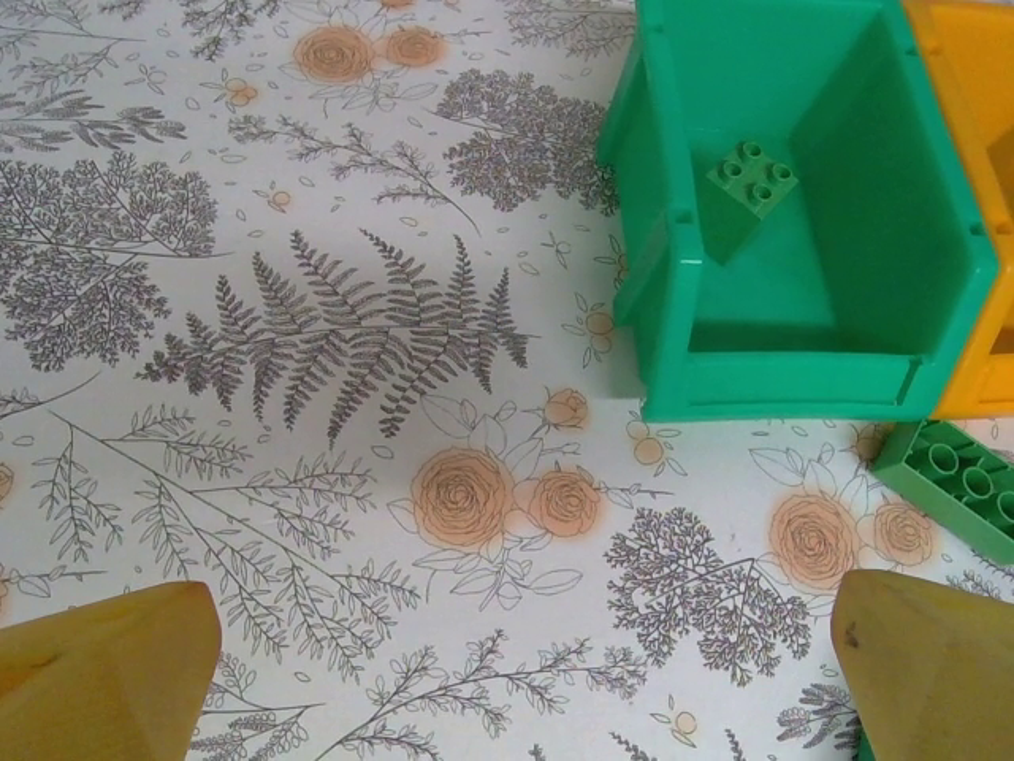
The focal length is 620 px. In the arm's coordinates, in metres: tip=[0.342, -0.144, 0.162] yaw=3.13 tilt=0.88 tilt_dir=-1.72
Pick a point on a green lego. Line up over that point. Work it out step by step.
Green lego: pixel (748, 183)
Where the gripper would land: (461, 634)
Gap right in the image ≈ 0.119 m
Gap up in the image ≈ 0.179 m
Image right, in the arm's axes = (cos(yaw), sin(yaw)) = (cos(3.13), sin(3.13)) = (-1.000, 0.012)
Image up, in the arm's axes = (-sin(yaw), cos(yaw)) = (-0.012, -1.000)
Move = gap right * image right + gap up * image up = 0.119 * (-1.000, 0.012) + 0.179 * (-0.012, -1.000) = (-0.121, -0.178) m
Goal = tip + move = (0.342, -0.144) + (-0.121, -0.178) = (0.221, -0.322) m
Length of the move = sqrt((-0.121)^2 + (-0.178)^2) = 0.215 m
Lined up already (within 0.02 m)? 0.215 >= 0.02, so no
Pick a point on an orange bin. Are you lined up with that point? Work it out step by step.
Orange bin: pixel (967, 38)
Where the gripper would land: (461, 634)
Gap right in the image ≈ 0.220 m
Gap up in the image ≈ 0.246 m
Image right, in the arm's axes = (cos(yaw), sin(yaw)) = (cos(3.13), sin(3.13)) = (-1.000, 0.012)
Image up, in the arm's axes = (-sin(yaw), cos(yaw)) = (-0.012, -1.000)
Move = gap right * image right + gap up * image up = 0.220 * (-1.000, 0.012) + 0.246 * (-0.012, -1.000) = (-0.223, -0.243) m
Goal = tip + move = (0.342, -0.144) + (-0.223, -0.243) = (0.119, -0.387) m
Length of the move = sqrt((-0.223)^2 + (-0.243)^2) = 0.330 m
Lined up (within 0.02 m)? 0.330 >= 0.02, so no
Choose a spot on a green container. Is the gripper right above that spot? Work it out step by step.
Green container: pixel (821, 294)
Where the gripper would land: (461, 634)
Gap right in the image ≈ 0.171 m
Gap up in the image ≈ 0.150 m
Image right, in the arm's axes = (cos(yaw), sin(yaw)) = (cos(3.13), sin(3.13)) = (-1.000, 0.012)
Image up, in the arm's axes = (-sin(yaw), cos(yaw)) = (-0.012, -1.000)
Move = gap right * image right + gap up * image up = 0.171 * (-1.000, 0.012) + 0.150 * (-0.012, -1.000) = (-0.173, -0.148) m
Goal = tip + move = (0.342, -0.144) + (-0.173, -0.148) = (0.169, -0.292) m
Length of the move = sqrt((-0.173)^2 + (-0.148)^2) = 0.228 m
Lined up (within 0.02 m)? 0.228 >= 0.02, so no
